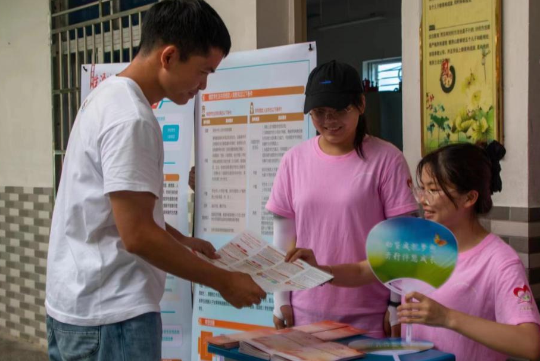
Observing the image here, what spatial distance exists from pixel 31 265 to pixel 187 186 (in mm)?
2407

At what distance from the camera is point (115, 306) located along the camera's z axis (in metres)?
1.50

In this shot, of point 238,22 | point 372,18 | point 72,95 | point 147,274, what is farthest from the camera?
point 372,18

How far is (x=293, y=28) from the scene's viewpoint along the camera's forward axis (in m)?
3.38

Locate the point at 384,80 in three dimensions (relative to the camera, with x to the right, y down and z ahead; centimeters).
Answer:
(133, -115, 775)

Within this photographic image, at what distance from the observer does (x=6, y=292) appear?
201 inches

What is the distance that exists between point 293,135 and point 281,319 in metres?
0.76

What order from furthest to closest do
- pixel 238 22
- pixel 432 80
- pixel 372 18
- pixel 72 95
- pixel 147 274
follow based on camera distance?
pixel 372 18
pixel 72 95
pixel 238 22
pixel 432 80
pixel 147 274

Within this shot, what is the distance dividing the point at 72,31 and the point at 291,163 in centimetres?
288

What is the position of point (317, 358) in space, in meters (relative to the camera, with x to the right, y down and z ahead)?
(0.10, 0.39, 1.48)

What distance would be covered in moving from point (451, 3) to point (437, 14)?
69 millimetres

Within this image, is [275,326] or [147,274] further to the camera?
[275,326]

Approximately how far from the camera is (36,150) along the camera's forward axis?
4.78m

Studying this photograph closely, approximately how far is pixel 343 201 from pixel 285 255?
1.10 ft

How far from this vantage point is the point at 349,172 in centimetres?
208

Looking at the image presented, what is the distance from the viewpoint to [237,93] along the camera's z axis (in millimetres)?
2806

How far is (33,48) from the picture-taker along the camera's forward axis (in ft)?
15.6

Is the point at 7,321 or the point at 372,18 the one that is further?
the point at 372,18

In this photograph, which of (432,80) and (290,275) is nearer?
(290,275)

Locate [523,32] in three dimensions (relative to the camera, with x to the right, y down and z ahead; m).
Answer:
(0.87, -0.51, 2.28)

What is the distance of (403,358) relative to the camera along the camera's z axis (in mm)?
1493

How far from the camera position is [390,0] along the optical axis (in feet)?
23.8

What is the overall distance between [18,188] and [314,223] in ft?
11.3
